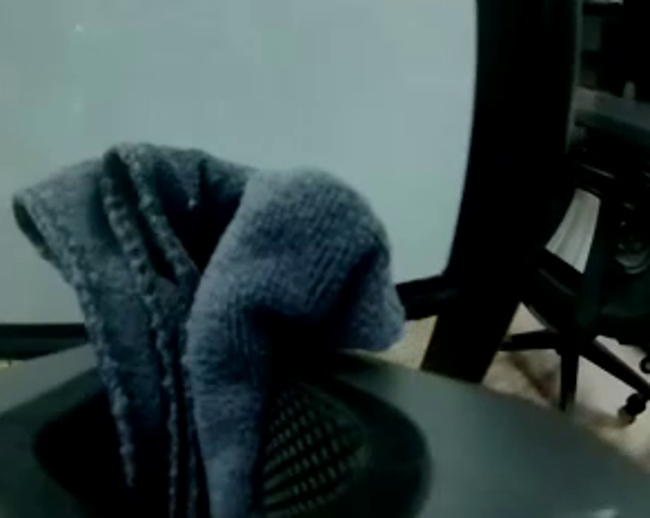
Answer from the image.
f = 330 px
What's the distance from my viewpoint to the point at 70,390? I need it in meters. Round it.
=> 0.06
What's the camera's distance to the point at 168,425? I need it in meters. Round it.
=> 0.08
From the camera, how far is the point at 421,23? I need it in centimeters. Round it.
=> 39
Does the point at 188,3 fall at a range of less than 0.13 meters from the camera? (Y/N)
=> N
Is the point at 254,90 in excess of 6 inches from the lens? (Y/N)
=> Y
